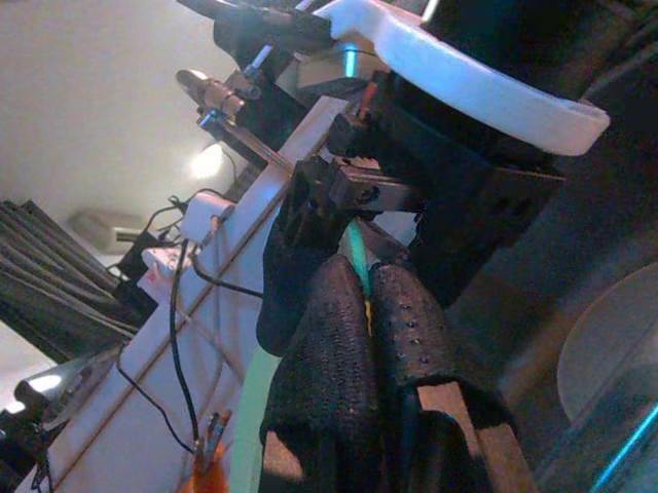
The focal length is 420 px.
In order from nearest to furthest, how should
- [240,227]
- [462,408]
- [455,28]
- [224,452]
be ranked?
[462,408], [455,28], [224,452], [240,227]

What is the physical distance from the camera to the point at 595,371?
343 mm

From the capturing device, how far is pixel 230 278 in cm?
60.2

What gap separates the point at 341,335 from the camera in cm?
6.7

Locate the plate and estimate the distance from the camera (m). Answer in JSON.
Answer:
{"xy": [356, 252], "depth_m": 0.099}

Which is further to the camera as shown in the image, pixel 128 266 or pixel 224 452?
pixel 128 266

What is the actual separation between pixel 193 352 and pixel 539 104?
0.601m

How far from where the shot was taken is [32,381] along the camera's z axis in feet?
2.181

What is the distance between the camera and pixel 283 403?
0.204ft

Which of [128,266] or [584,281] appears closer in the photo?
[584,281]

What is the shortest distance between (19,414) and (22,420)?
0.44 inches

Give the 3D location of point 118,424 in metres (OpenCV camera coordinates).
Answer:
(-0.310, 0.261, 0.601)

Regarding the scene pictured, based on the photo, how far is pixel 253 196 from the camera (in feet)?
1.936

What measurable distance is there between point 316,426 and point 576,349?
0.391 meters

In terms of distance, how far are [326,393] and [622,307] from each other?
393 millimetres

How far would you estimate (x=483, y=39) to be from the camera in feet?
0.314

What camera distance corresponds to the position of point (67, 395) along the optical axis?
55.4 cm

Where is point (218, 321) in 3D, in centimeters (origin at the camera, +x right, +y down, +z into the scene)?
(-16.5, 11.1, 61.0)
